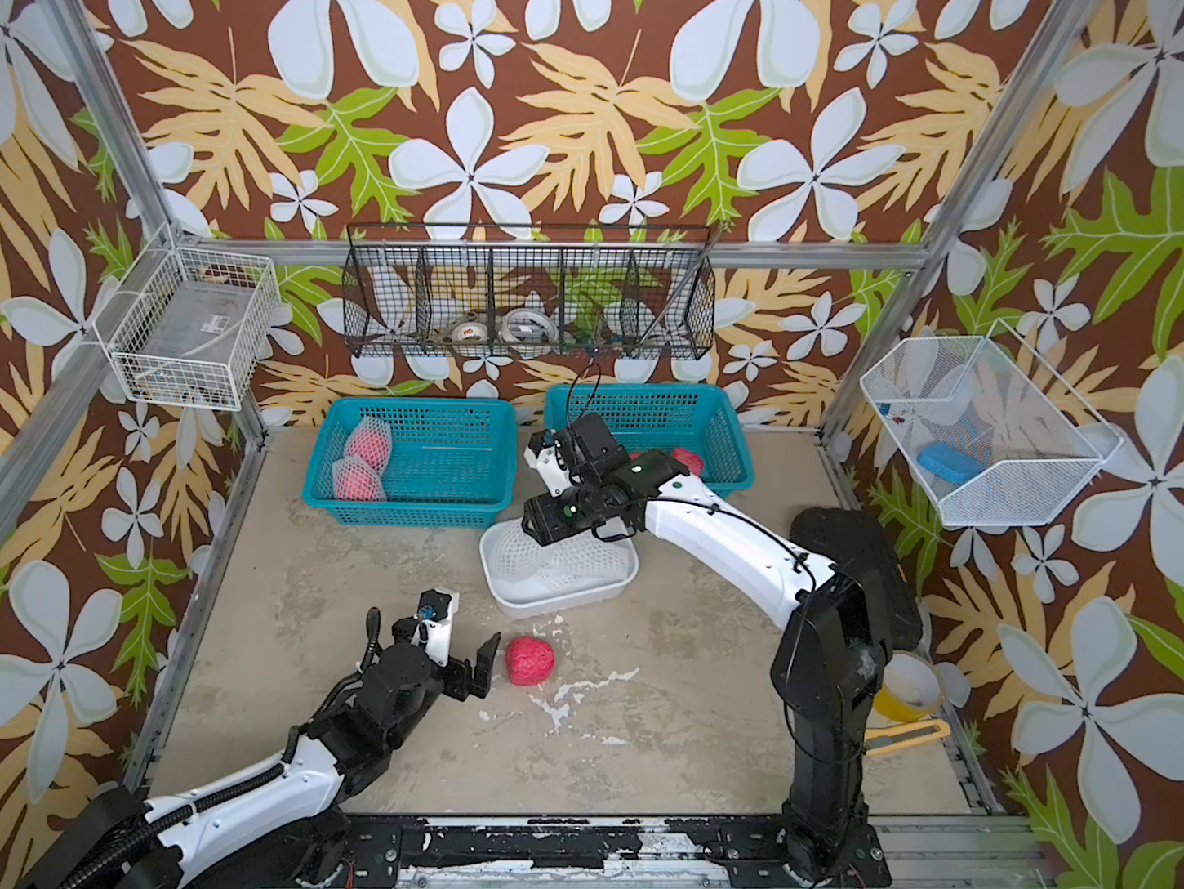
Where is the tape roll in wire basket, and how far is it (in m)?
(465, 332), 0.979 m
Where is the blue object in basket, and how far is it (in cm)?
(948, 462), 80.2 cm
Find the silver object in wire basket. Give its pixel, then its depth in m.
(529, 327), 0.989 m
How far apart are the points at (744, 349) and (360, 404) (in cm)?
73.1
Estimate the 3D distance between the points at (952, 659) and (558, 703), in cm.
61.1
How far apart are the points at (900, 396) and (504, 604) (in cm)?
78.2
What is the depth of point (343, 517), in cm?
104.5
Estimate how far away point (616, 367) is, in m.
1.156
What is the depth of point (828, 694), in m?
0.503
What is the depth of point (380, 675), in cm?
62.7
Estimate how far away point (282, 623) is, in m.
0.961
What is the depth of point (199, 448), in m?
1.059
